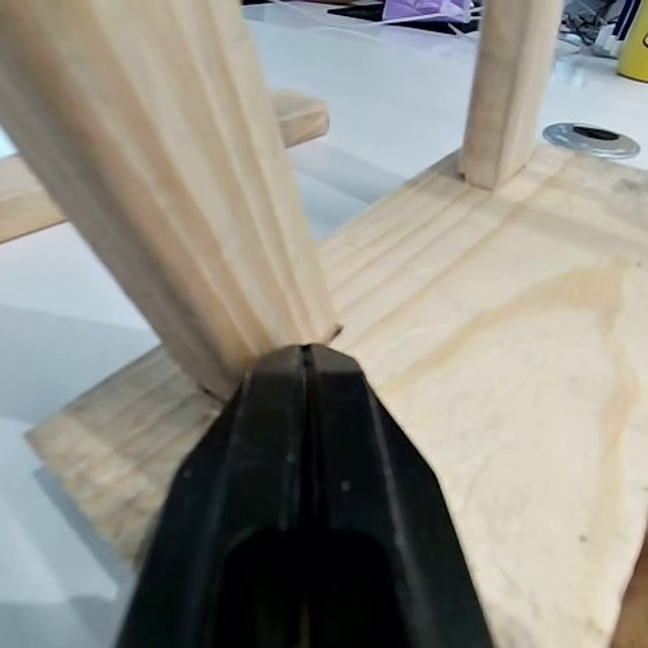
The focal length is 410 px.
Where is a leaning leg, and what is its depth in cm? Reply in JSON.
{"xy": [153, 176], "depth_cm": 6.8}
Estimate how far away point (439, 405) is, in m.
0.100
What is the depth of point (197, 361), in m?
0.094
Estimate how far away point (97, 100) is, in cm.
6.2
